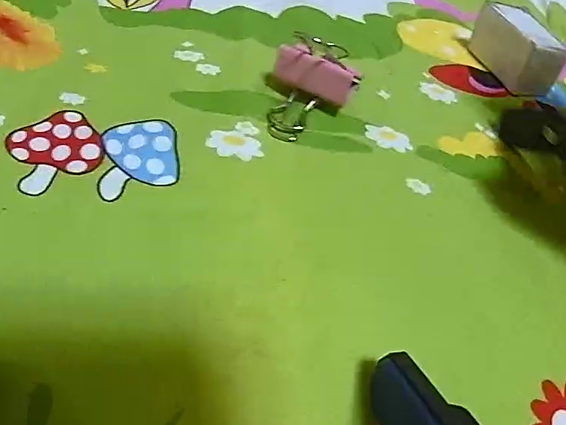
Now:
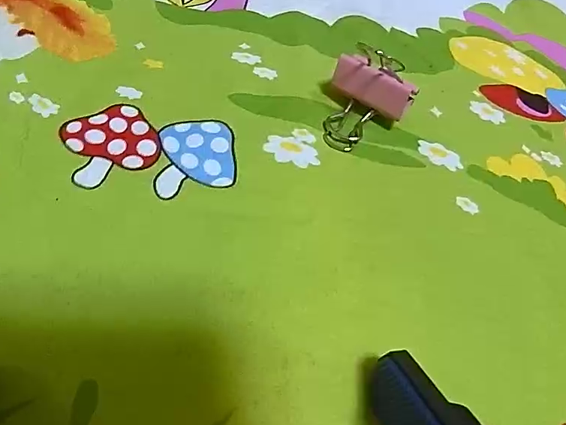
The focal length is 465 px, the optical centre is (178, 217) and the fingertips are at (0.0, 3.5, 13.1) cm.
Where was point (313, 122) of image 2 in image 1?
[256, 115]
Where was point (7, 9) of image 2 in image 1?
out of view
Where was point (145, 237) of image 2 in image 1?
[91, 240]
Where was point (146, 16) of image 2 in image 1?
[89, 22]
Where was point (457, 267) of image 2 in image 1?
[410, 250]
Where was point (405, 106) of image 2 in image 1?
[349, 91]
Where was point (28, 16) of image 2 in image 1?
out of view
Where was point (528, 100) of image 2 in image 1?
[481, 77]
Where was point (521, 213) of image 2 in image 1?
[475, 190]
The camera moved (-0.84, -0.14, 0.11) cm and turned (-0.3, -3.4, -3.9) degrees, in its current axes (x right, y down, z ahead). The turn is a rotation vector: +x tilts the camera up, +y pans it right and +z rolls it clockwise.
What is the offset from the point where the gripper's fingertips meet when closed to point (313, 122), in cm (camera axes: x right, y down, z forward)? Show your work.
In image 1: (256, 115)
Lens distortion: too large to triangulate
Estimated depth: about 16.9 cm
Right of the camera: about 5.1 cm
Down from the camera: about -3.6 cm
Offset = (right, down, depth) - fingertips = (5.1, -3.6, 16.9) - (0.0, 3.5, 13.1) = (5.1, -7.1, 3.8) cm
Would closing now pinch that exact spot? no
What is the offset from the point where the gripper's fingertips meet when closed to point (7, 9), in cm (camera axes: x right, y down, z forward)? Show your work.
In image 1: out of view, so can't triangulate
Estimated depth: about 17.4 cm
Right of the camera: about -7.3 cm
Down from the camera: about -8.9 cm
Offset = (right, down, depth) - fingertips = (-7.3, -8.9, 17.4) - (0.0, 3.5, 13.1) = (-7.3, -12.4, 4.3) cm
Would closing now pinch that exact spot? no
